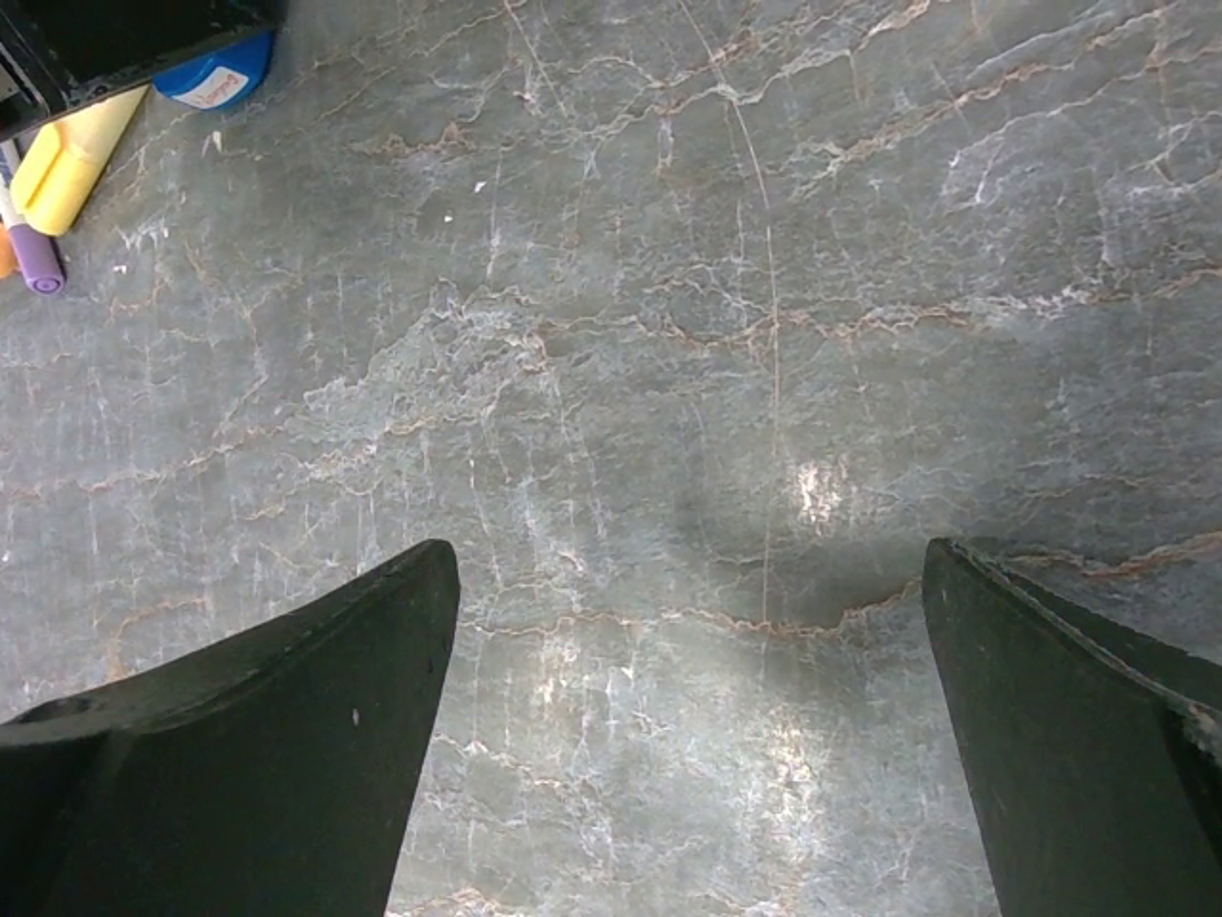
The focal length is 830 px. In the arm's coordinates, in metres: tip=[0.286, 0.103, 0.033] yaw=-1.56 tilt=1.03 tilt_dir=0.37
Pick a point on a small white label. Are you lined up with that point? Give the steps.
Small white label: at (222, 85)
Where the gripper would land if it went straight down: (757, 546)
Gap right in the picture ~ -0.180 m
Gap up in the picture ~ 0.140 m
Picture right, in the arm's axes = (cos(yaw), sin(yaw)) = (cos(-1.56), sin(-1.56)) = (0.011, -1.000)
Picture up, in the arm's axes = (-sin(yaw), cos(yaw)) = (1.000, 0.011)
Move = gap right * picture right + gap up * picture up = -0.180 * (0.011, -1.000) + 0.140 * (1.000, 0.011) = (0.138, 0.182) m
Goal = tip + move = (0.286, 0.103) + (0.138, 0.182) = (0.424, 0.285) m
Distance to move = sqrt(0.138**2 + 0.182**2) = 0.228 m
Lined up (within 0.02 m)? 0.228 >= 0.02, so no
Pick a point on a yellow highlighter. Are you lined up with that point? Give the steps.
Yellow highlighter: at (75, 142)
Where the gripper would land if it went straight down: (757, 546)
Gap right in the picture ~ -0.277 m
Gap up in the picture ~ 0.143 m
Picture right, in the arm's axes = (cos(yaw), sin(yaw)) = (cos(-1.56), sin(-1.56)) = (0.011, -1.000)
Picture up, in the arm's axes = (-sin(yaw), cos(yaw)) = (1.000, 0.011)
Move = gap right * picture right + gap up * picture up = -0.277 * (0.011, -1.000) + 0.143 * (1.000, 0.011) = (0.140, 0.279) m
Goal = tip + move = (0.286, 0.103) + (0.140, 0.279) = (0.426, 0.382) m
Distance to move = sqrt(0.140**2 + 0.279**2) = 0.312 m
Lined up (within 0.02 m)? 0.312 >= 0.02, so no
